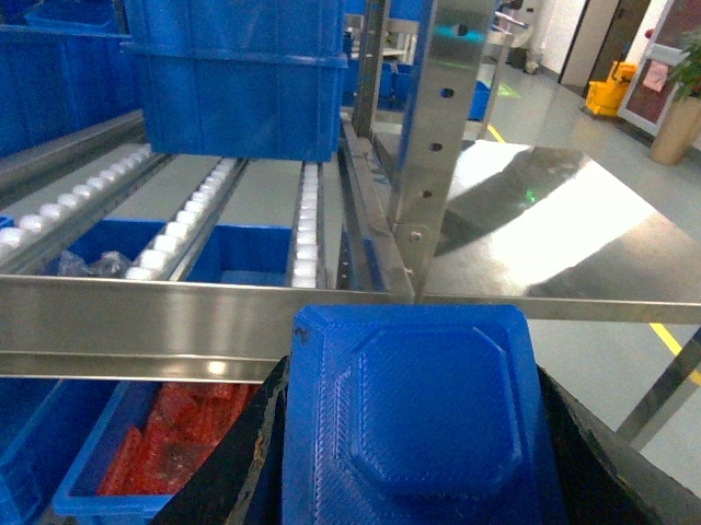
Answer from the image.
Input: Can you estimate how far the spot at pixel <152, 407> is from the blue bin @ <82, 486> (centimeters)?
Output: approx. 26cm
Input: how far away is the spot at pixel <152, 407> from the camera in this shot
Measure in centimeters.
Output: approx. 86cm
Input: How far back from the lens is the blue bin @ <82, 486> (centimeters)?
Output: approx. 61cm
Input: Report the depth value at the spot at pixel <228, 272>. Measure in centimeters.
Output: approx. 145cm
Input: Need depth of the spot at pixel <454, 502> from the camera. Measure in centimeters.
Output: approx. 7cm
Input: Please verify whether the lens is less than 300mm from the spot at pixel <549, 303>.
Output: nope
